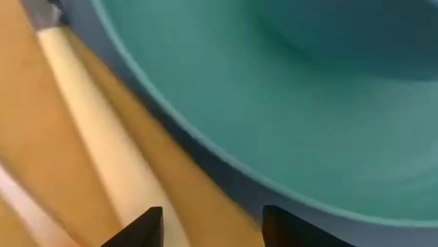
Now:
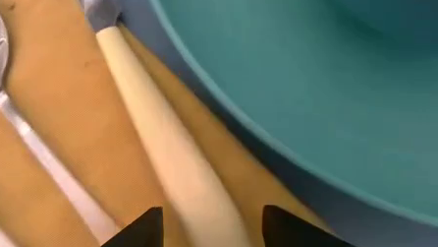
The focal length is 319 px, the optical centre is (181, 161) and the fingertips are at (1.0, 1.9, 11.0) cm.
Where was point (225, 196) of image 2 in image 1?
[162, 193]
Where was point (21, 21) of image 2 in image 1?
out of view
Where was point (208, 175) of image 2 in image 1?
[147, 174]
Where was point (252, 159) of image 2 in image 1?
[188, 158]
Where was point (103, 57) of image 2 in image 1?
[44, 57]
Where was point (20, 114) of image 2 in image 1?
out of view
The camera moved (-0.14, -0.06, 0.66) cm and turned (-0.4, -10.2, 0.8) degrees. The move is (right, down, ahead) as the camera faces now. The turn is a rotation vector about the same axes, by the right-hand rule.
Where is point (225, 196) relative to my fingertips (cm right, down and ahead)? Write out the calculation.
In image 1: (162, 193)
Lens distortion: small
With the camera's turn undone = (162, 193) rotated by (0.4, 10.2, -0.8) degrees = (219, 191)
Parallax in x = 219 - 225 = -6 px, too small to triangulate
Depth: about 10.8 cm
Right of the camera = (x - centre x) * depth / focal length = (225 - 181) * 10.8 / 319 = 1.5 cm
Down from the camera = (y - centre y) * depth / focal length = (196 - 161) * 10.8 / 319 = 1.2 cm
From the fingertips = (right, down, depth) - fingertips = (1.5, 1.2, 10.8) - (1.0, 1.9, 11.0) = (0.5, -0.7, -0.2) cm
Between the fingers? yes
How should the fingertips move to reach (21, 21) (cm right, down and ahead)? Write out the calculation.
In image 1: out of view, so can't triangulate
Depth: about 12.5 cm
Right of the camera = (x - centre x) * depth / focal length = (21 - 181) * 12.5 / 319 = -6.3 cm
Down from the camera = (y - centre y) * depth / focal length = (21 - 161) * 12.5 / 319 = -5.5 cm
From the fingertips = (right, down, depth) - fingertips = (-6.3, -5.5, 12.5) - (1.0, 1.9, 11.0) = (-7.3, -7.4, 1.5) cm
Between the fingers? no
